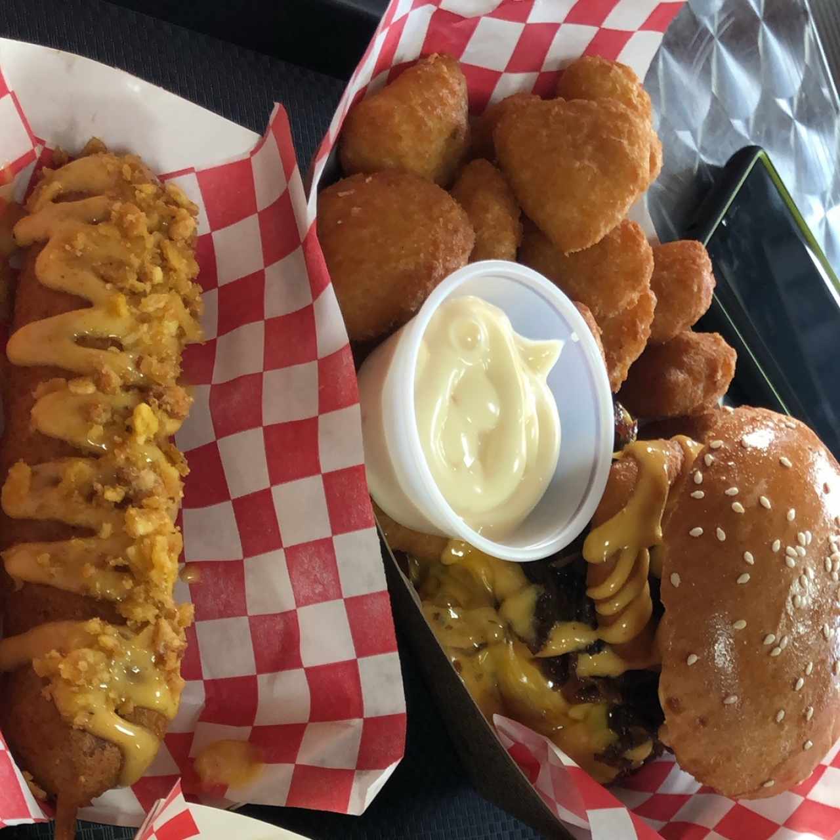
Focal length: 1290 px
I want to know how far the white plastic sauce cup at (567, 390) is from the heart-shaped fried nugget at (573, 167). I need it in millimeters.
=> Close to 54 mm.
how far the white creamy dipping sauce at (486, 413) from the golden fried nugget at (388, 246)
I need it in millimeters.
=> Somewhere around 44 mm.
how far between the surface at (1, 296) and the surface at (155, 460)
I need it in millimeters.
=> About 50 mm, straight-line.
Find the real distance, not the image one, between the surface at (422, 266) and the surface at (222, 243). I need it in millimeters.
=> It comes to 45 mm.
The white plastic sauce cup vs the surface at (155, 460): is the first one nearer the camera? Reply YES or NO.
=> NO
